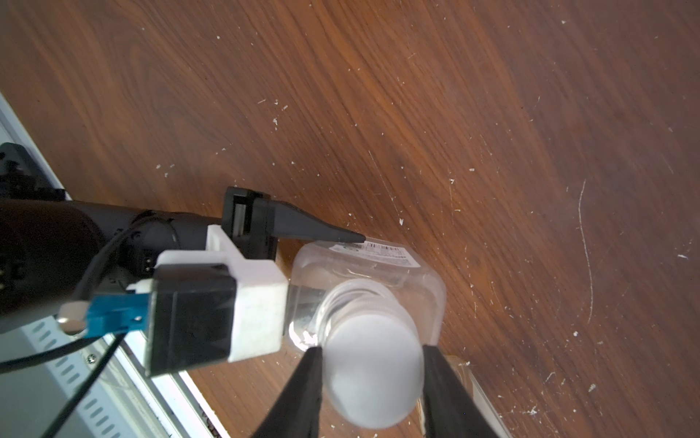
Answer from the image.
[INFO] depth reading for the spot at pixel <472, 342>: 267 mm.
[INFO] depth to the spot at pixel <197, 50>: 258 mm.
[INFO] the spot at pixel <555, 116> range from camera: 265 mm.
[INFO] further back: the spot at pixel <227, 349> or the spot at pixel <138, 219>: The spot at pixel <138, 219>.
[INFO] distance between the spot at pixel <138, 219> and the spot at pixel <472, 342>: 314 mm.
